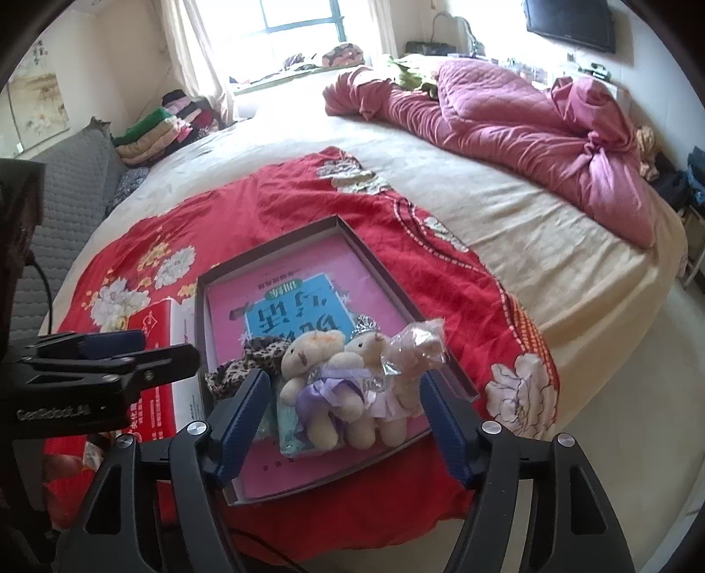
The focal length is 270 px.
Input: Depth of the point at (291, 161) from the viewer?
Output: roughly 63.3 cm
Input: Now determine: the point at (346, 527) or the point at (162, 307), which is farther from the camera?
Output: the point at (162, 307)
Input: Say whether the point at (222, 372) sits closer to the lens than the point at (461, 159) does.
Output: yes
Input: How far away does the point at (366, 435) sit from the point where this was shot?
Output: roughly 19.1 cm
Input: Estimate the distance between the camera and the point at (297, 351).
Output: roughly 20.5 cm
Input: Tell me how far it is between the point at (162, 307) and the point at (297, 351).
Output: roughly 17.0 cm
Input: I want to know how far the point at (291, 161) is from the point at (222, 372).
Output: roughly 60.1 cm
